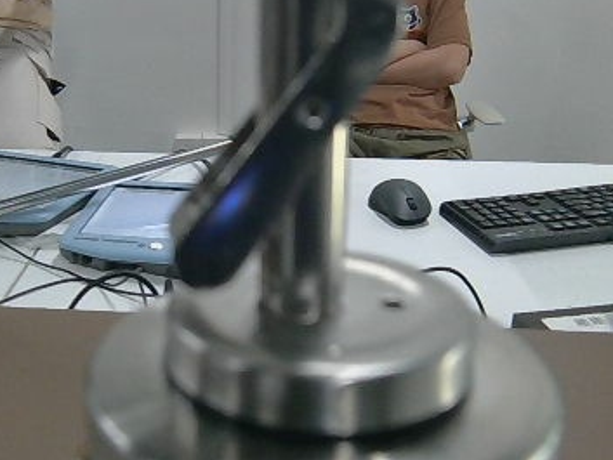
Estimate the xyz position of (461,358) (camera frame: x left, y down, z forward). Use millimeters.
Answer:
(-29, 25, 158)

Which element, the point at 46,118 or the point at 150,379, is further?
the point at 46,118

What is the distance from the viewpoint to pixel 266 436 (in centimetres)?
15.1

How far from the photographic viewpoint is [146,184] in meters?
1.098

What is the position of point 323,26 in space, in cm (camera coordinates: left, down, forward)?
(-0.3, -3.7, 14.7)

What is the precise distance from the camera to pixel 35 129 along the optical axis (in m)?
1.423

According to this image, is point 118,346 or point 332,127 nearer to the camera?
point 332,127

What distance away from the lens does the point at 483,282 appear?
952 mm

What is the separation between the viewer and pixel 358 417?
0.485 ft

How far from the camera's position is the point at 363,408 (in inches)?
5.81

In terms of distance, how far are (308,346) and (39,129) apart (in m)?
1.382

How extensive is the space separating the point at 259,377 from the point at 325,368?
12 millimetres

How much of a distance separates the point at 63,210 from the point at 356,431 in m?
0.917

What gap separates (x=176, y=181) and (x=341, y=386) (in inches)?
39.62

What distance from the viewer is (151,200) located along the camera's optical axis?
41.39 inches

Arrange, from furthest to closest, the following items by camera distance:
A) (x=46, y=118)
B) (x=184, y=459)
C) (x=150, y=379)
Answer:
(x=46, y=118) > (x=150, y=379) > (x=184, y=459)

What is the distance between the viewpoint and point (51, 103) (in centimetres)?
151.6

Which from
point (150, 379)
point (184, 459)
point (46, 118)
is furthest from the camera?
point (46, 118)

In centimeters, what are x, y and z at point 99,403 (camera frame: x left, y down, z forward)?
(4.2, 3.5, 16.0)

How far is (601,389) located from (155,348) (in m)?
0.485

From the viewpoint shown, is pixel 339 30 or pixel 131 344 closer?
pixel 339 30

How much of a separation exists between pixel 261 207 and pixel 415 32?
1964mm

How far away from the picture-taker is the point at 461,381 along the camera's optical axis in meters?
0.160
